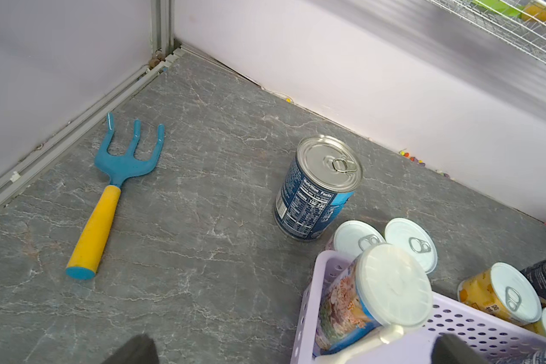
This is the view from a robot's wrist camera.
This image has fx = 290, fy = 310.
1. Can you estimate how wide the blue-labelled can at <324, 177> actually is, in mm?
about 75 millimetres
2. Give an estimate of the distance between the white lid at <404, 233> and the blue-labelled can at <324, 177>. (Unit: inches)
about 5.7 inches
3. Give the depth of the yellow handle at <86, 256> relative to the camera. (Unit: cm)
about 28.5 centimetres
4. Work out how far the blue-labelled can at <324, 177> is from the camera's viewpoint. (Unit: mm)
about 330 millimetres
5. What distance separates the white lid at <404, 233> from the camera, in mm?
about 387 millimetres
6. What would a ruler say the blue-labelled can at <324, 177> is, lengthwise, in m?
about 0.132 metres
